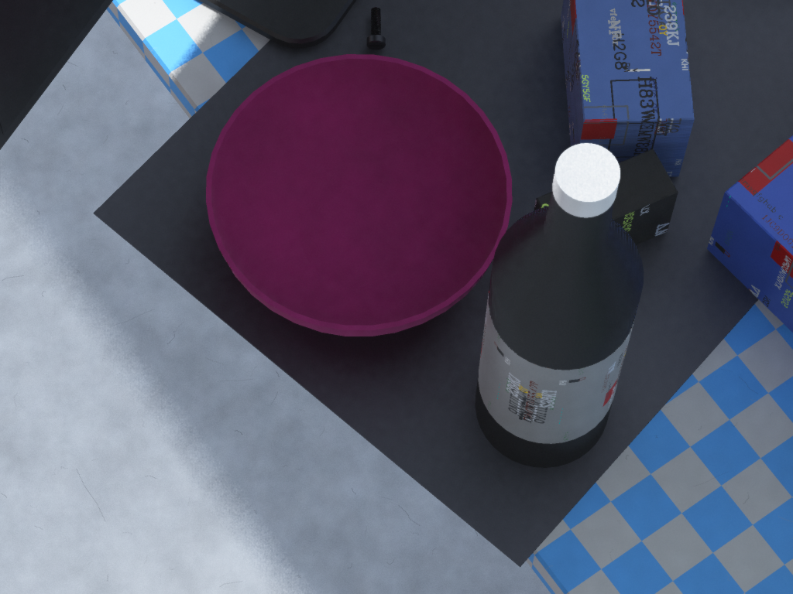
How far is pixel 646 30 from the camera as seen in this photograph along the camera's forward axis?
57.43 inches

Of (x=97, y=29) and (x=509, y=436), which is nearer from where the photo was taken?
(x=509, y=436)

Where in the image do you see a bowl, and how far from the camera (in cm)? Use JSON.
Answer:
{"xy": [358, 194], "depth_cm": 149.4}

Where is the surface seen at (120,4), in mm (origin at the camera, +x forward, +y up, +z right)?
(1547, 177, -167)

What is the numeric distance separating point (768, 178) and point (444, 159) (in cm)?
19.1

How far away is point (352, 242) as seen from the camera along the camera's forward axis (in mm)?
1481

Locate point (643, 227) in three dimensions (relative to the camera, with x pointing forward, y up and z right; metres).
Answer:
(1.466, 0.040, 0.141)

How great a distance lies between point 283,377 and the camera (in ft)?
7.254

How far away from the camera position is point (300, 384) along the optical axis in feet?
4.760

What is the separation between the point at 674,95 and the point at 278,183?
23.5 cm

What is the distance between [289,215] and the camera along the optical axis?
148.6cm

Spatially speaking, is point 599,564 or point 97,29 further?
point 97,29

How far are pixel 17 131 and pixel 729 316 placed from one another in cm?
99.7

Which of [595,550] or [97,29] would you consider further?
[97,29]

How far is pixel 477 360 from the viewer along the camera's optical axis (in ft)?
4.784

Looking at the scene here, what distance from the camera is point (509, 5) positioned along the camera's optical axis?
1.550 metres

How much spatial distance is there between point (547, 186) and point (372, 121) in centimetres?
10.9

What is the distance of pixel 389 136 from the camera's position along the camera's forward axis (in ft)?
4.909

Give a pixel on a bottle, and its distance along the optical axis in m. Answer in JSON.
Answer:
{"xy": [559, 317], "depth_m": 1.251}
